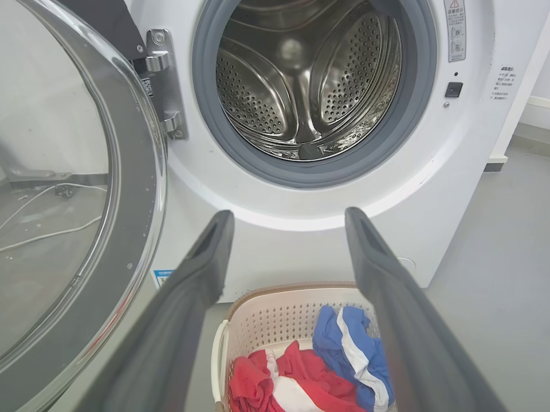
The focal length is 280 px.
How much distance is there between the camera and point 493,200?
3.204 feet

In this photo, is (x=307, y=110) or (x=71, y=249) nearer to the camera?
(x=71, y=249)

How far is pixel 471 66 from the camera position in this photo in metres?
0.367

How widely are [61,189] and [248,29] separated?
23.26 inches

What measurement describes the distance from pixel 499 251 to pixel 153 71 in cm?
96.5

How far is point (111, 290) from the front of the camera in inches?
11.83

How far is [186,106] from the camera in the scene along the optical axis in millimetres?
399

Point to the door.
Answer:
(52,201)

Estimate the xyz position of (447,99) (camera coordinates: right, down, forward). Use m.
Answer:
(0.262, -0.163, 0.397)

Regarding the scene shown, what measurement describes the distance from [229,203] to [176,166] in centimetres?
10.5

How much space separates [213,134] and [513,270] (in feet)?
2.790

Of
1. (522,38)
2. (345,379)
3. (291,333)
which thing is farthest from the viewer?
(291,333)

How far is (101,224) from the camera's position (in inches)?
11.72

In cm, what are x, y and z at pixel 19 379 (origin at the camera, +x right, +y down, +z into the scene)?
(-20.5, 13.9, 23.3)

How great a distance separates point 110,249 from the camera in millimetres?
306

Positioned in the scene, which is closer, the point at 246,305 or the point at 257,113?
the point at 246,305

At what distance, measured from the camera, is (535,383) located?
48.2 cm

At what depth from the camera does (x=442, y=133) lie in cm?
42.7
